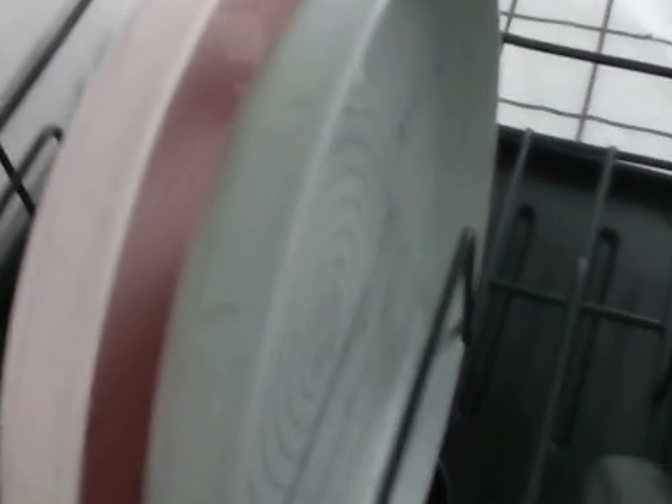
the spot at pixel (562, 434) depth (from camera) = 30.9cm
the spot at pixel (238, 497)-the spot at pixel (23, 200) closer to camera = The spot at pixel (238, 497)
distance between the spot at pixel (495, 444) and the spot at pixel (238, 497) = 17.7cm
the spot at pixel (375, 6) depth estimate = 15.5cm
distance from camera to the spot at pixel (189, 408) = 14.0cm
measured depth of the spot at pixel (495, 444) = 30.5cm
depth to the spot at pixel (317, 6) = 16.0cm
